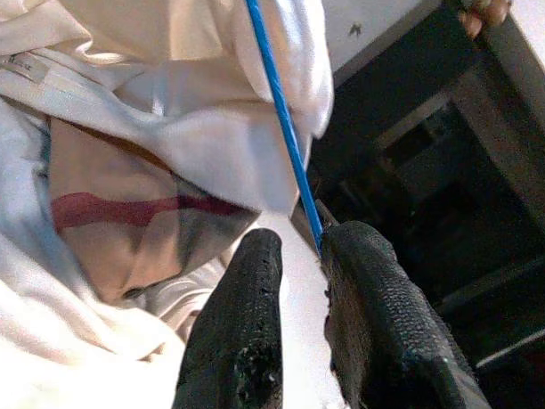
**Say the depth of the point at (360, 254). Use millimeters. Return JSON.**
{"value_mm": 77}

**quick check: the point at (56, 249) or the point at (91, 44) closer to cam? Return JSON.**
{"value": "point at (56, 249)"}

**Depth to the point at (146, 325), please. Use millimeters. Return JSON.**
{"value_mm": 163}

